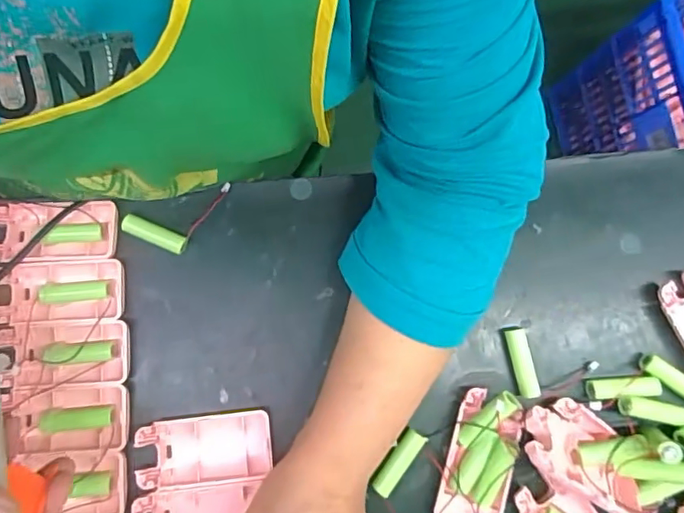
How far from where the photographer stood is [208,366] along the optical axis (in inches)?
15.88

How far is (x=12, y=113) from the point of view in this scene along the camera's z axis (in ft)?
0.840

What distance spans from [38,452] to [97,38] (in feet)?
0.949

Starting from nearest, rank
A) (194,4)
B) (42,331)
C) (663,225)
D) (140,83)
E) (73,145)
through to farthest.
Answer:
(194,4)
(140,83)
(73,145)
(42,331)
(663,225)

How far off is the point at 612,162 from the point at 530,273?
0.118 metres

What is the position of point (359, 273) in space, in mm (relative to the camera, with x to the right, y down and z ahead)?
(11, 11, 371)

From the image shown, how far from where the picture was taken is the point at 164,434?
39.1 cm

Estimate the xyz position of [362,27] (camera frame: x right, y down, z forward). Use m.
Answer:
(0.011, -0.119, 0.270)

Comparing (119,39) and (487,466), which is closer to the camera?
(119,39)

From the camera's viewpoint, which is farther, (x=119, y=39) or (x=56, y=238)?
(x=56, y=238)

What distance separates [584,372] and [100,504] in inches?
14.35

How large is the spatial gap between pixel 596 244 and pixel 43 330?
427 millimetres

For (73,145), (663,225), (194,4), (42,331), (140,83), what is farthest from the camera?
(663,225)

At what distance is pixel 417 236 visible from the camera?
13.31 inches

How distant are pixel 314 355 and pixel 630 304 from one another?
24.9 centimetres

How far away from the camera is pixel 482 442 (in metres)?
0.394

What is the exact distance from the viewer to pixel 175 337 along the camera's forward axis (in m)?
0.406

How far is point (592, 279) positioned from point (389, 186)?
0.618ft

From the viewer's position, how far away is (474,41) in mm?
271

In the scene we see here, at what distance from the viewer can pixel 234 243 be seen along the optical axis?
1.353 ft

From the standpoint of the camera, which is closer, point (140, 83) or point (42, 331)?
point (140, 83)

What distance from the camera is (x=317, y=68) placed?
24.5 cm

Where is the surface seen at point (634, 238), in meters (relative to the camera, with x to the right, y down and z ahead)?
(0.231, -0.016, 0.443)
